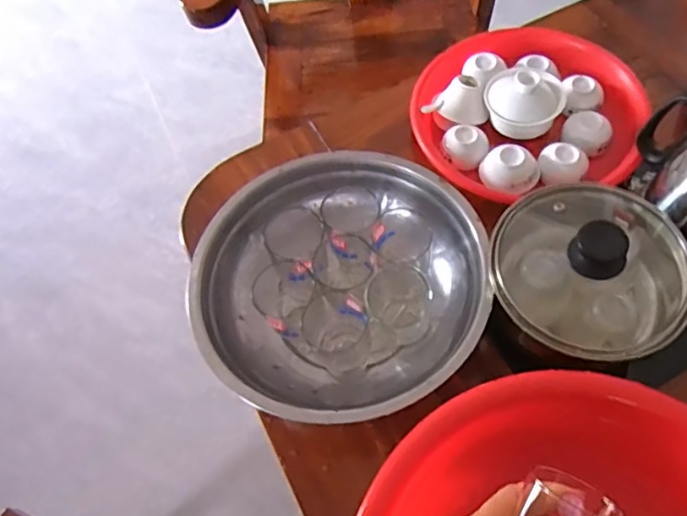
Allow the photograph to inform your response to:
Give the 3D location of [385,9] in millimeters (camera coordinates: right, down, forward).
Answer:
(98, -568, 1308)

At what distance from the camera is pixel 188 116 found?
178.6 cm

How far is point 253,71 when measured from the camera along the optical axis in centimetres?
181.0

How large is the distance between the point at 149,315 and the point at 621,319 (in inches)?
46.16

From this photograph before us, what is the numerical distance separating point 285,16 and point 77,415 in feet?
3.305

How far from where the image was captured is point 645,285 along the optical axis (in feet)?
1.634

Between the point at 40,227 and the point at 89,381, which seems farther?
the point at 40,227

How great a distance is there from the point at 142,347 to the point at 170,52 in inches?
40.56

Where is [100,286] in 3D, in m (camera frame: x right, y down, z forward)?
(-0.615, 0.072, 1.501)

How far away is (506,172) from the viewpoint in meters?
0.584

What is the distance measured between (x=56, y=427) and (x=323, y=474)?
104.9cm

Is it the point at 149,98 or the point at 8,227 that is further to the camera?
the point at 149,98

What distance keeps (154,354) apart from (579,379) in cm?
112.1

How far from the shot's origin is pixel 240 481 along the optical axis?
1181 mm

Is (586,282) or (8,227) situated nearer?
(586,282)

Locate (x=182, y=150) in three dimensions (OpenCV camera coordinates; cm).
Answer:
(-46.8, -31.2, 170.9)

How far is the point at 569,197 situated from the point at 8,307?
55.30 inches

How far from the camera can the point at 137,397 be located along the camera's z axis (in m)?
1.315

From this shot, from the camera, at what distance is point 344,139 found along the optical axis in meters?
0.677

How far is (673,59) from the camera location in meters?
0.674

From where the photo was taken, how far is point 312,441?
1.664ft

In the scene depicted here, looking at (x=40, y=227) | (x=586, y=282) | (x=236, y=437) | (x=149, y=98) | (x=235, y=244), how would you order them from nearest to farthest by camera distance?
(x=586, y=282) < (x=235, y=244) < (x=236, y=437) < (x=40, y=227) < (x=149, y=98)

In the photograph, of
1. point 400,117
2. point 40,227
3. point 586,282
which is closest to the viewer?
point 586,282
